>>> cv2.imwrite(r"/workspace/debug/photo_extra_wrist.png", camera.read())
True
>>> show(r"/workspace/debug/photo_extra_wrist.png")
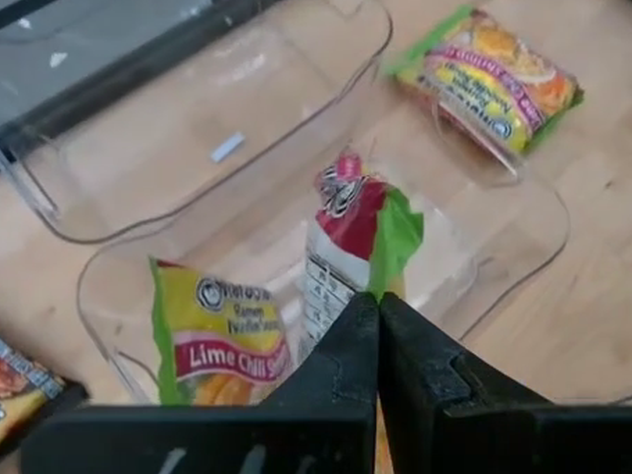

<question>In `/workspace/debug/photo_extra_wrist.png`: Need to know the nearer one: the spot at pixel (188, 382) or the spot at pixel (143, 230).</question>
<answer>the spot at pixel (188, 382)</answer>
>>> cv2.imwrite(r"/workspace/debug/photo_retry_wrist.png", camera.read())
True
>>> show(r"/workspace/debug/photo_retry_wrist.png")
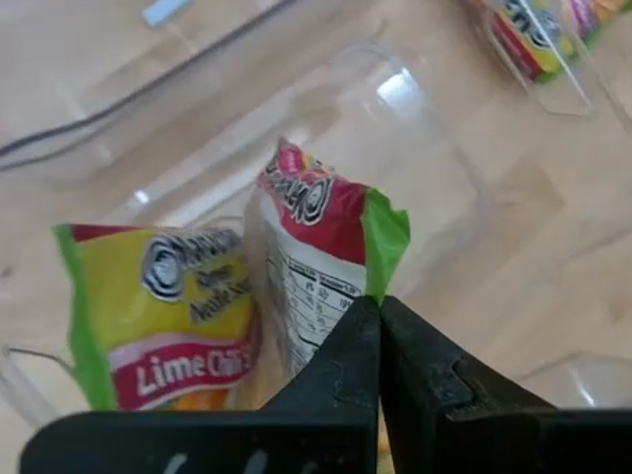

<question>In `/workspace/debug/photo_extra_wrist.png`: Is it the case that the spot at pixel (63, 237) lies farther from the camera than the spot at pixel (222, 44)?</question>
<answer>no</answer>
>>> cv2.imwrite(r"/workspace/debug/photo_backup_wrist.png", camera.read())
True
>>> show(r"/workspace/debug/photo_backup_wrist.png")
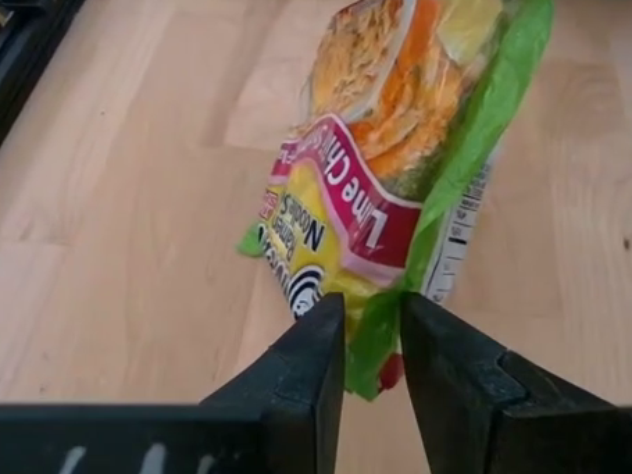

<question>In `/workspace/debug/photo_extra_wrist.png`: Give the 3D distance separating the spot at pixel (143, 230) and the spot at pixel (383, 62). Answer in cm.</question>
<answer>approx. 26.2 cm</answer>
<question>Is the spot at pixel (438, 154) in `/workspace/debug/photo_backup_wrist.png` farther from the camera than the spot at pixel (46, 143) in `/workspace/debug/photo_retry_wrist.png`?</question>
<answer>no</answer>
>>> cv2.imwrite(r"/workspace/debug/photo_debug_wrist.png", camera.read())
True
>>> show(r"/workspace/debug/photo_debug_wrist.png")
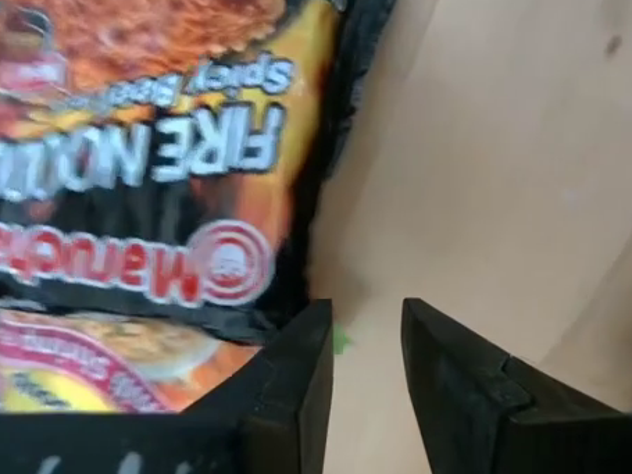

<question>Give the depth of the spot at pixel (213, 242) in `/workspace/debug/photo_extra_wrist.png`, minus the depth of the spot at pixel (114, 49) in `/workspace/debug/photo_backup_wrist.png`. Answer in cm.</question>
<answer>7.9 cm</answer>
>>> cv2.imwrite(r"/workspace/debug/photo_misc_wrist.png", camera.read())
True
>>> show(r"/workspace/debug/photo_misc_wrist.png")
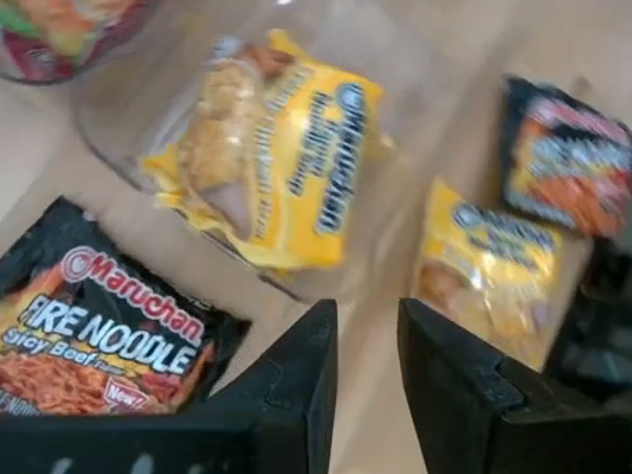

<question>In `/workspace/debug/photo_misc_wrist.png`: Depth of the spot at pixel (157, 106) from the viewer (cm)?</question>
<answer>approx. 31.7 cm</answer>
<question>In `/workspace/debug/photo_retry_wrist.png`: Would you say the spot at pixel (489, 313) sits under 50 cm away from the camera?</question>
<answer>yes</answer>
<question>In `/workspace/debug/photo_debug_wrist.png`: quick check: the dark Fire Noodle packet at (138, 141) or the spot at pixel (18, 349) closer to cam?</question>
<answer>the dark Fire Noodle packet at (138, 141)</answer>
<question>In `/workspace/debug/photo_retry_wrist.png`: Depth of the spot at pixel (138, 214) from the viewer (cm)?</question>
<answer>approx. 25.0 cm</answer>
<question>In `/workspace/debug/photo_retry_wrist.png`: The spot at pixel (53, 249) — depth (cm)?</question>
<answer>approx. 24.0 cm</answer>
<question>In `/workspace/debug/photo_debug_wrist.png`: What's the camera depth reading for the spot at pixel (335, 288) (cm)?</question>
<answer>approx. 17.5 cm</answer>
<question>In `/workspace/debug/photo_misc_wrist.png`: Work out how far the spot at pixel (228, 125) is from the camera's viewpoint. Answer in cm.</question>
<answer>approx. 25.9 cm</answer>
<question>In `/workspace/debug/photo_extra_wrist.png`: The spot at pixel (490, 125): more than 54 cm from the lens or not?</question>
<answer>no</answer>
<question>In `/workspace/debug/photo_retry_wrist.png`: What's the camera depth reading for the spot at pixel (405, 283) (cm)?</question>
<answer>approx. 28.2 cm</answer>
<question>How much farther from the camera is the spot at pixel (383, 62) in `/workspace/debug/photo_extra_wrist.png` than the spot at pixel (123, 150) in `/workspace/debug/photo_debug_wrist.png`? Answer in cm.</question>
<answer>29.2 cm</answer>
